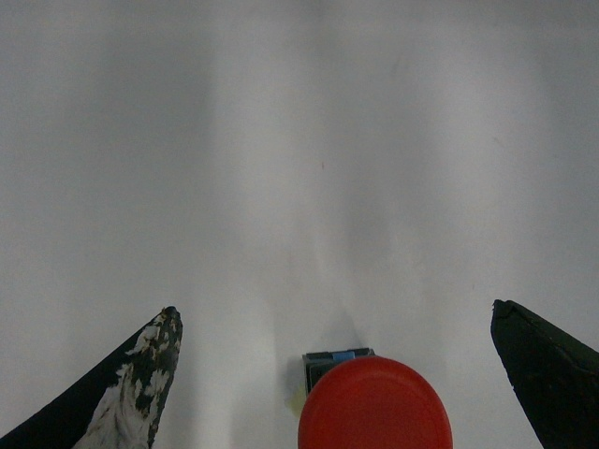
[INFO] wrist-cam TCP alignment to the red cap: 0.2 inches right, 0.3 inches down
